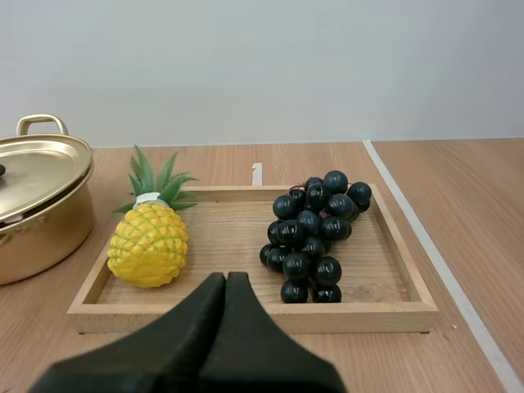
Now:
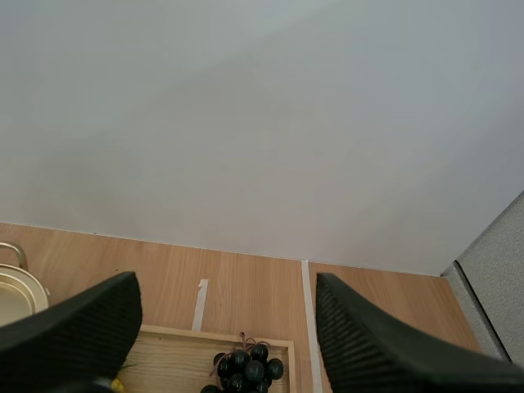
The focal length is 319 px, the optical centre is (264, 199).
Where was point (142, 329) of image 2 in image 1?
[196, 189]
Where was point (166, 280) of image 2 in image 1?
[216, 167]
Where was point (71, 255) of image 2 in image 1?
[115, 162]
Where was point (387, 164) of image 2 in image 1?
out of view
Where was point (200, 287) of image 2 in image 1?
[254, 168]
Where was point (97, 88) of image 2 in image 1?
out of view
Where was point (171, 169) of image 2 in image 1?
[204, 27]
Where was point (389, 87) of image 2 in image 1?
out of view
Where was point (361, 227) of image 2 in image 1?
[425, 70]
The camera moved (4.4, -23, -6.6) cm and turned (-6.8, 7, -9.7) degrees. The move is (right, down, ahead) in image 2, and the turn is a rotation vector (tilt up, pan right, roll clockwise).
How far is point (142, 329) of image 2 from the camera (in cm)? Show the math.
Match in image 1: (196, 189)
Lens distortion: small
With the camera's turn undone = (196, 189) rotated by (6.8, -7, 9.7) degrees = (159, 135)
Shift in y = 135 - 329 = -194 px
Pixels from centre = 135 - 199 = -64 px
Depth = (focal length * move down - pixels from centre * move ahead) / shift = (319 * (-23) - (-64) * (-6.6)) / (-194) = (-7337 - 422.4) / (-194) = -7759.4 / (-194) = 40.0 cm
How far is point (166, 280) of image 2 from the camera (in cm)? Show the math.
Match in image 1: (216, 167)
Lens distortion: small
With the camera's turn undone = (216, 167) rotated by (6.8, -7, 9.7) degrees = (184, 115)
Shift in y = 115 - 280 = -165 px
Pixels from centre = 115 - 199 = -84 px
Depth = (focal length * move down - pixels from centre * move ahead) / shift = (319 * (-23) - (-84) * (-6.6)) / (-165) = (-7337 - 554.4) / (-165) = -7891.4 / (-165) = 47.8 cm
